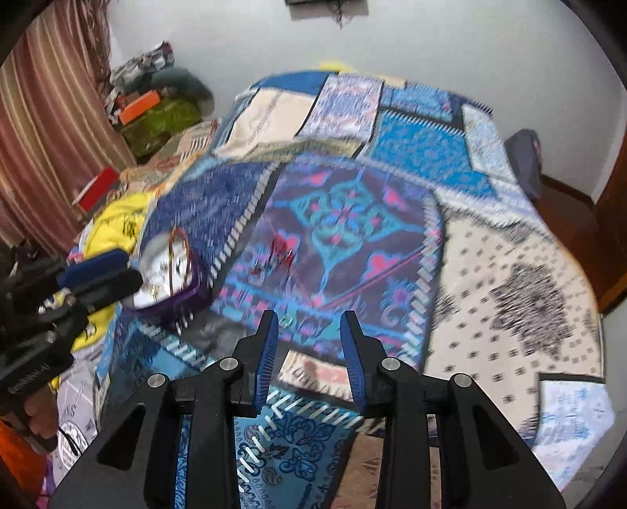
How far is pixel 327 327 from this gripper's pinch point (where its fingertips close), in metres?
0.077

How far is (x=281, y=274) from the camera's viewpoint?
0.230m

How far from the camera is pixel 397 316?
0.198 meters

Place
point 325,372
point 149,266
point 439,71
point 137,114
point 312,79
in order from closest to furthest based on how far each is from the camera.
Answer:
1. point 325,372
2. point 149,266
3. point 312,79
4. point 439,71
5. point 137,114

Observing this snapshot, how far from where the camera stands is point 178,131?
130.8 cm

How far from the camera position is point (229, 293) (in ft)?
0.729

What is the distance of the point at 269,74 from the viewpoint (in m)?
1.158

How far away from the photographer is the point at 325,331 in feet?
0.651

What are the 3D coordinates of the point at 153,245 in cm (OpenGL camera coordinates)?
(-17.4, 1.6, -23.9)

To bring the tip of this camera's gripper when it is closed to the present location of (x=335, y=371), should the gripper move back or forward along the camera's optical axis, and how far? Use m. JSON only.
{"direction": "forward", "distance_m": 0.045}

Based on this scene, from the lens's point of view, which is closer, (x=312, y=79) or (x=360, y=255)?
(x=360, y=255)

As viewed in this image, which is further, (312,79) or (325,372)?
(312,79)

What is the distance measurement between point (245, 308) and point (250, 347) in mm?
130

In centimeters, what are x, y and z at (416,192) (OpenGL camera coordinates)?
(13.5, 8.2, -26.6)

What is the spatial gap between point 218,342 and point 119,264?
0.352ft

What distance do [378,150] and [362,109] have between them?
191mm

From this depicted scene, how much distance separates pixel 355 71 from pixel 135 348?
1471 millimetres

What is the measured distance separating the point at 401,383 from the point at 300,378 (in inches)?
4.92

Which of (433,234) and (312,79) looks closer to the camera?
(433,234)

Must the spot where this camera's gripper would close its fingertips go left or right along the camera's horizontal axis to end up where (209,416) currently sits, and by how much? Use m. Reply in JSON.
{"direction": "left", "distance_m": 0.028}

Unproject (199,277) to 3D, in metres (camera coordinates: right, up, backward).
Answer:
(-0.098, -0.017, -0.208)

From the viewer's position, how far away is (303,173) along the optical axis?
0.922 ft

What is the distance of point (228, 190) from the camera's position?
0.297 m

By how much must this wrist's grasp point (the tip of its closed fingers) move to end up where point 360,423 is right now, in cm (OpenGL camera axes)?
(4.0, -8.7, -1.8)

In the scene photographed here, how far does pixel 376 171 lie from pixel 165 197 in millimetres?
316

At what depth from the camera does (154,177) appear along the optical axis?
0.771 metres

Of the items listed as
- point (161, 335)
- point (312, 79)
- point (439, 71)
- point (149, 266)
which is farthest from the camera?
point (439, 71)
